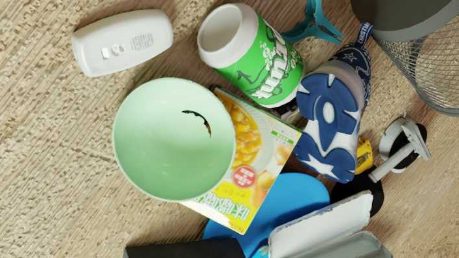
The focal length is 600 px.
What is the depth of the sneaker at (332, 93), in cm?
86.0
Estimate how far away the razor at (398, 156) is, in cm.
105.5
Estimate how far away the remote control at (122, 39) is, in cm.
68.0
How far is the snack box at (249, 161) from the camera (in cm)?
82.0
